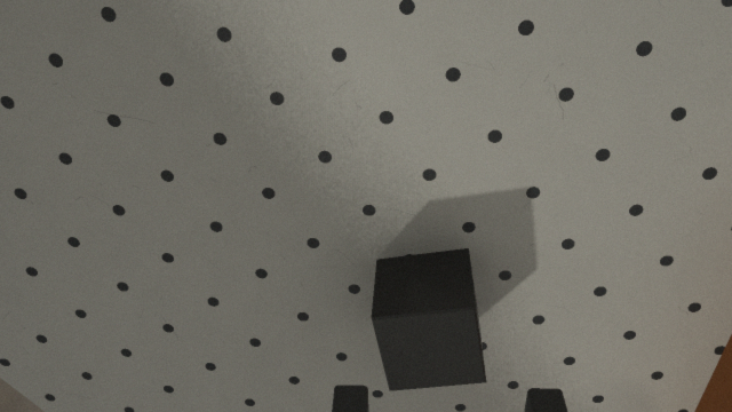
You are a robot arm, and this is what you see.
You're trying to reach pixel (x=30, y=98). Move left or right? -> left
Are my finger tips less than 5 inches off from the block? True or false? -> true
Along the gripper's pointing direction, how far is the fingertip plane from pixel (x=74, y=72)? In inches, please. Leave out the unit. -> 3.4
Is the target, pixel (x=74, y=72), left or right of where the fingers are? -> left
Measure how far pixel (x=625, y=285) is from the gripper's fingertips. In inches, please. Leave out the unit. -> 4.3
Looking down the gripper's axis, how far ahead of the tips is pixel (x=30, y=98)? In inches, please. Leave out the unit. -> 3.4
